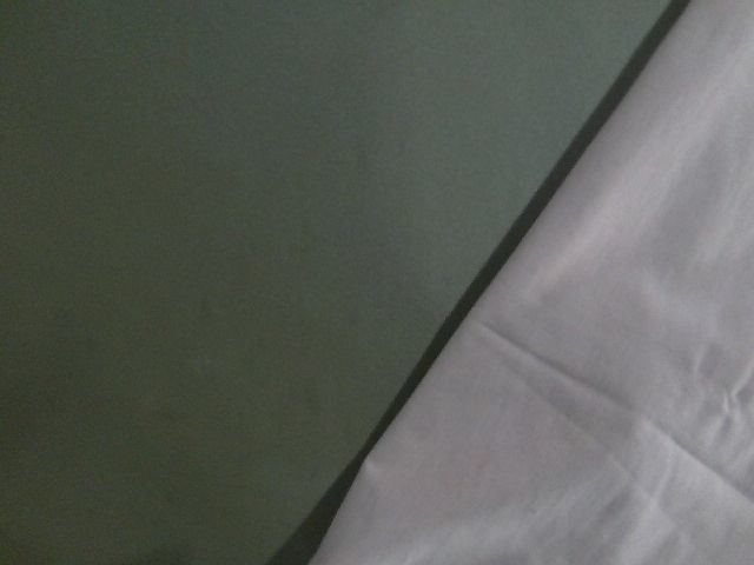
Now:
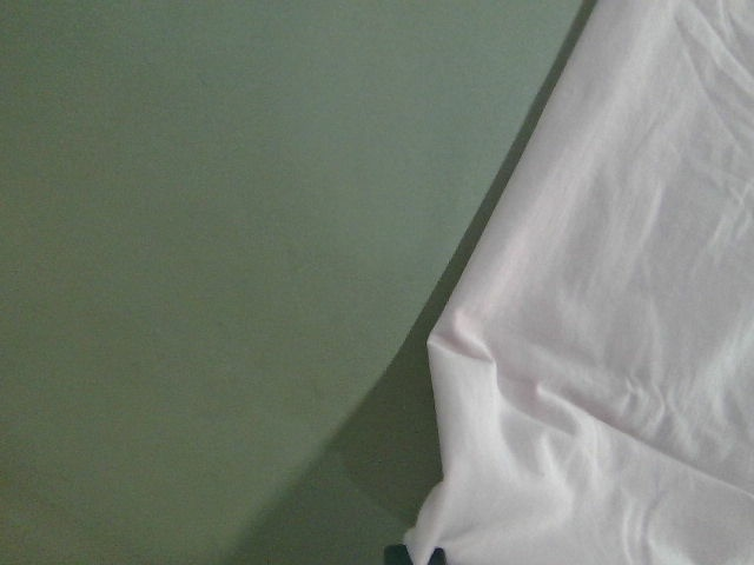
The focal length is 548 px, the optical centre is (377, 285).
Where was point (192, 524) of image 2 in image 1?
[130, 548]
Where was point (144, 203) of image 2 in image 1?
[134, 139]
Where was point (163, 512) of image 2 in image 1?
[96, 527]
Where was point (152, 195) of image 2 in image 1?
[145, 132]
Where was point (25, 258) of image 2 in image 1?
out of view
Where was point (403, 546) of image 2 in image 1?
out of view
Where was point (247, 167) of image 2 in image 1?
[268, 115]
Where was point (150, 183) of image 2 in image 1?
[145, 116]
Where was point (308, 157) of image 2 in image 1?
[344, 114]
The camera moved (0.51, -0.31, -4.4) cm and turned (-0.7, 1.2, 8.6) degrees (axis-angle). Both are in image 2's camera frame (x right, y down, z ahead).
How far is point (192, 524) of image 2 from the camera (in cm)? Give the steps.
Match in image 1: (130, 548)
Lens distortion: small
Without the rotation = (130, 548) rotated by (0.7, -1.2, -8.6) degrees = (160, 577)
Disparity in y = 577 − 524 = 53 px
Pixels from centre = 577 − 285 = 292 px
Depth = (focal length × move down − pixels from centre × move ahead) / disparity = (548 × (-0.31) − 292 × (-4.4)) / 53 = (-169.88 − (-1284.8)) / 53 = 1114.92 / 53 = 21.0 cm
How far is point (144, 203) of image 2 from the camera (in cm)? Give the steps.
Match in image 1: (134, 139)
Lens distortion: small
Without the rotation = (134, 139) rotated by (0.7, -1.2, -8.6) degrees = (99, 170)
Disparity in x = 99 − 144 = -45 px
Pixels from centre = 99 − 377 = -278 px
Depth = (focal length × move right − pixels from centre × move ahead) / disparity = (548 × 0.51 − (-278) × (-4.4)) / (-45) = (279.48 − 1223.2) / (-45) = -943.72 / (-45) = 21.0 cm
